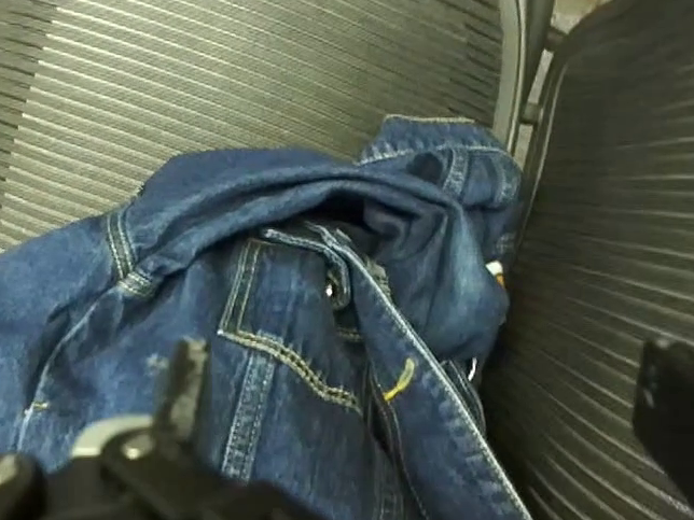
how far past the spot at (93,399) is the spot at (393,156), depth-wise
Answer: Just about 0.175 m.
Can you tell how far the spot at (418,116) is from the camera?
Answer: The camera is 0.597 m from the spot at (418,116).
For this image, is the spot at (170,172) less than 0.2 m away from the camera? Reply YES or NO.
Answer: NO
